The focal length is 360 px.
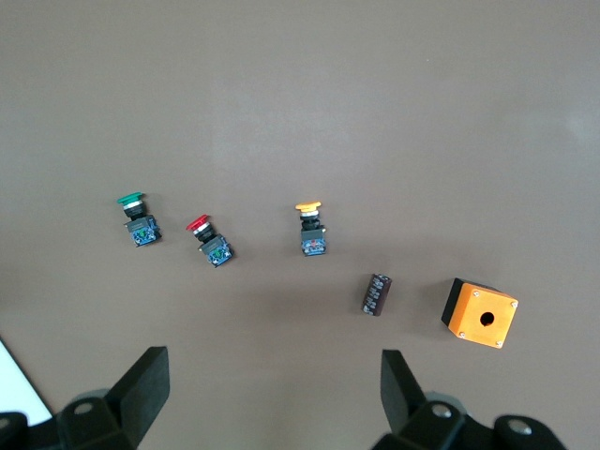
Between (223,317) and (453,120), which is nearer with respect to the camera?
(453,120)

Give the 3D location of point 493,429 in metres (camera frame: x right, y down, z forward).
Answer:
(0.054, 0.057, 0.101)

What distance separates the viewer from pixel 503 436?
0.307ft

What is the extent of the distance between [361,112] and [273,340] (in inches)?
15.41

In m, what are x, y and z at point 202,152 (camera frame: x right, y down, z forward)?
(-0.155, -0.115, 0.561)

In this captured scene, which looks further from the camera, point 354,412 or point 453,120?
point 354,412

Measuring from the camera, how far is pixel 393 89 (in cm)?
54.9

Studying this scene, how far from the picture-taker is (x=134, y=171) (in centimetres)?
56.5

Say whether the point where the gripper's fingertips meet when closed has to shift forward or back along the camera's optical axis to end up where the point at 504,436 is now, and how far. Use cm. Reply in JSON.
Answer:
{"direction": "back", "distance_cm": 7.0}

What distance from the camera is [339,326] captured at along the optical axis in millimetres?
598

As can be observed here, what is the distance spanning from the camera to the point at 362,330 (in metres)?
0.60

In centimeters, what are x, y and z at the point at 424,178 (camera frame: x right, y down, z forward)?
(19.1, -7.5, 56.6)

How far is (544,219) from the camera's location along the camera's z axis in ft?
1.89

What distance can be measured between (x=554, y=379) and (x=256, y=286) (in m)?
0.53

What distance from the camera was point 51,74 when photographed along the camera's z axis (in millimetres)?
545

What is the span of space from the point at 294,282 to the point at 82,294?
349 mm

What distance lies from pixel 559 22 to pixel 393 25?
0.812 feet

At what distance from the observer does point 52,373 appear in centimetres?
60.8

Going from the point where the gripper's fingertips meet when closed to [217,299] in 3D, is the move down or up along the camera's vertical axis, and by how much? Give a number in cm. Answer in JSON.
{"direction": "down", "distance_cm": 5.9}

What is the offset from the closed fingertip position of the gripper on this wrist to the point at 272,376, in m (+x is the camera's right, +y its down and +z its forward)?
(-0.040, 0.193, 0.445)

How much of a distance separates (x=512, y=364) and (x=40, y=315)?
0.79m

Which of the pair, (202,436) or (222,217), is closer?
(222,217)

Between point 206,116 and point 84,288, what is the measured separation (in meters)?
0.34

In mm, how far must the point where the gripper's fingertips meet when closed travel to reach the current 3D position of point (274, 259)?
421

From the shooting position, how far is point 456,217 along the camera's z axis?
575mm
